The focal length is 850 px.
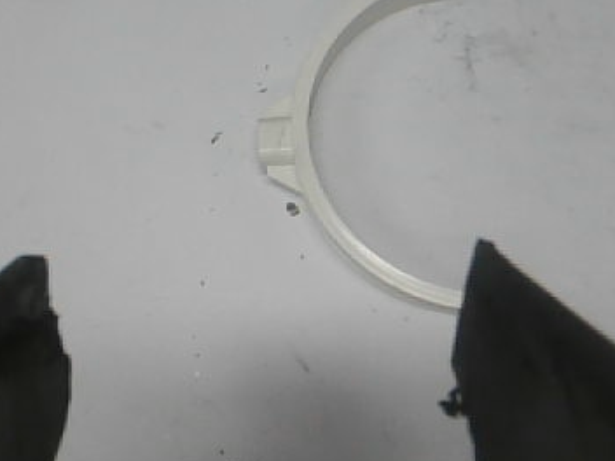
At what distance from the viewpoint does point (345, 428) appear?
290 millimetres

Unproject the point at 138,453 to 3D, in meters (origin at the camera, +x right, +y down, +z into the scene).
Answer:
(-0.055, 0.072, 0.288)

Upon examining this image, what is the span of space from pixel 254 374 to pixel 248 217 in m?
0.053

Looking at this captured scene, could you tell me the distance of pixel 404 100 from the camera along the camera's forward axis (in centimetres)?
31.0

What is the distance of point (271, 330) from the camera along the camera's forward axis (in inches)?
11.63

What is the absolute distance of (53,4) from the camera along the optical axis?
1.043 ft

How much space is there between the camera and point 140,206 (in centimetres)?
30.3

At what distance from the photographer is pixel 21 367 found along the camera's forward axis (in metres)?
0.104

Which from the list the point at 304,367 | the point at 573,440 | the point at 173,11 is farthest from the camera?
the point at 173,11

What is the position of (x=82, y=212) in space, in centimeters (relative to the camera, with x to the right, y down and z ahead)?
(-8.0, -0.6, 30.3)

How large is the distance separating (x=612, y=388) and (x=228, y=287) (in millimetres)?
219

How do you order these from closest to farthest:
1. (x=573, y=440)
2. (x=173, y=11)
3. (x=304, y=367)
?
(x=573, y=440) → (x=304, y=367) → (x=173, y=11)

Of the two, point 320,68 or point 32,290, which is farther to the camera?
point 320,68

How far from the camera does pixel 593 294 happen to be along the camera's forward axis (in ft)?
0.976

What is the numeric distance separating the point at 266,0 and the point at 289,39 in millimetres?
18

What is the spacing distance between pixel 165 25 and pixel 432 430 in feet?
0.563

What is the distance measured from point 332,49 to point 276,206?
0.198ft

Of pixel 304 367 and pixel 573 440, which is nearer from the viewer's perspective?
pixel 573 440

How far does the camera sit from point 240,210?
0.303 metres

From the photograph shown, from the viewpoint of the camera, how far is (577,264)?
299 mm

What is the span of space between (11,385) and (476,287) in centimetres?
6.1

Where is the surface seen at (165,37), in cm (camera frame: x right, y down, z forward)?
(-5.4, -7.2, 31.5)

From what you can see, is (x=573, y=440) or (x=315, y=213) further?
(x=315, y=213)
